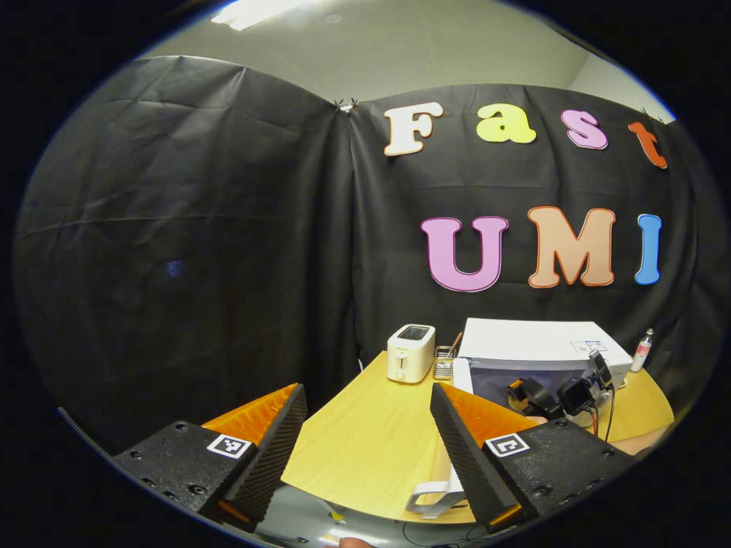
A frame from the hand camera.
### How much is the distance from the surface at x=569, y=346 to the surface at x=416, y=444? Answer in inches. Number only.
16.2

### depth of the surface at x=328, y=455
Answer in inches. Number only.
14.3

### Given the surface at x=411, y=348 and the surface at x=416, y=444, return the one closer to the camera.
surface at x=416, y=444

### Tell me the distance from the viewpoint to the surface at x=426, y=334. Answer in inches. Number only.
28.3

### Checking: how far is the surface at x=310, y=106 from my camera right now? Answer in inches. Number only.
30.6

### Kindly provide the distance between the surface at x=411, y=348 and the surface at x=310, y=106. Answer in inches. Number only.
43.4

